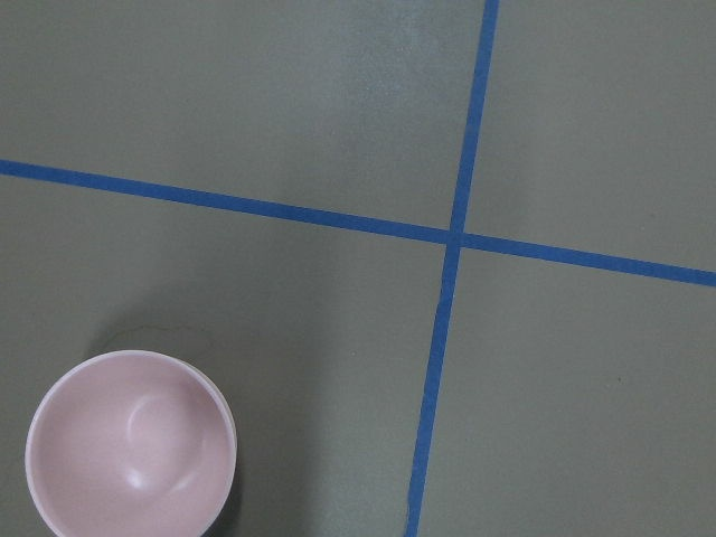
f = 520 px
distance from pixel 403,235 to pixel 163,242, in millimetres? Around 166 mm
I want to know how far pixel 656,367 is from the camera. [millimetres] Around 357 mm
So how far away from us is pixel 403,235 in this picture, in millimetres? Around 359 mm
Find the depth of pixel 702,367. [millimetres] Around 357 mm
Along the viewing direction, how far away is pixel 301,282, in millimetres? Around 358 mm
